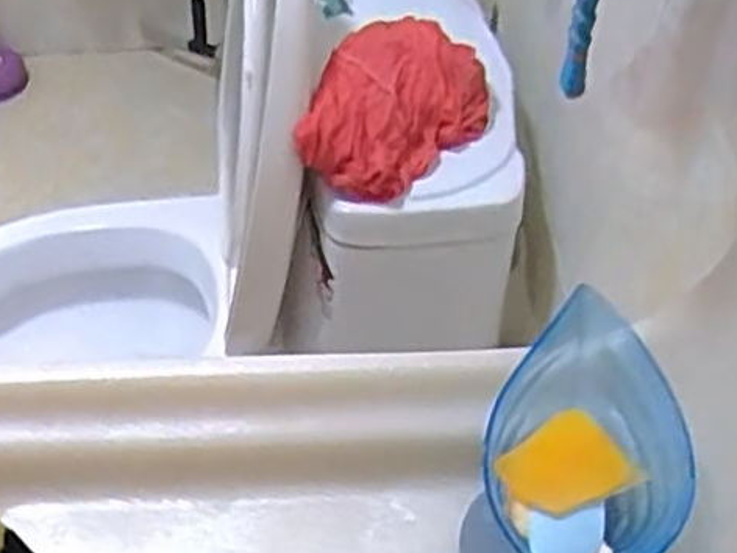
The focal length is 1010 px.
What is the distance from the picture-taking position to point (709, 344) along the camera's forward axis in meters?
0.504

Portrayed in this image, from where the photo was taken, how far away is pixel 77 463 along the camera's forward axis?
527 mm

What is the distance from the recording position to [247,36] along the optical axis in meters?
0.921

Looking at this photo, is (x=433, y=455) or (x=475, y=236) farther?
(x=475, y=236)

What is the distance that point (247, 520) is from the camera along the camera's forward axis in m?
0.522

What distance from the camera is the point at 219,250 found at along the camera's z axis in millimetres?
1289

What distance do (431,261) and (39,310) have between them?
69.6 centimetres

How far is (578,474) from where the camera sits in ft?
1.515

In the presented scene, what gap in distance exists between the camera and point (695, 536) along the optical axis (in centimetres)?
46.4

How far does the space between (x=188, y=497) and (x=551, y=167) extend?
61.3 cm

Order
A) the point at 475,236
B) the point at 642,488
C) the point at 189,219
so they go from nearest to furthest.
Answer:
the point at 642,488 → the point at 475,236 → the point at 189,219

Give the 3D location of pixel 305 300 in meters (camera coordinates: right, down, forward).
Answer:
(-0.063, 0.024, 1.001)

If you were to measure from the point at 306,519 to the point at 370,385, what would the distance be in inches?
3.11

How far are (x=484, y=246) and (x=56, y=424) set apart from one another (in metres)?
0.463

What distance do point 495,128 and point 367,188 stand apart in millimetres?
146

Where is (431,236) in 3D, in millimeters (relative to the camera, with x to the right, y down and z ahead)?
(54, -33, 900)

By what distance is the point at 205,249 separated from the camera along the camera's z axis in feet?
4.246

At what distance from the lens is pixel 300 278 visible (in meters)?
0.997

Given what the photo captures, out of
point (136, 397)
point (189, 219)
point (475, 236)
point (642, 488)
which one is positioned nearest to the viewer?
point (642, 488)

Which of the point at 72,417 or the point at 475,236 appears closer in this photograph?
the point at 72,417

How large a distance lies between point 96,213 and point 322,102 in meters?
0.576

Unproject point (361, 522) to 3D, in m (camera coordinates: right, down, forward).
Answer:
(-0.004, 0.130, 0.524)
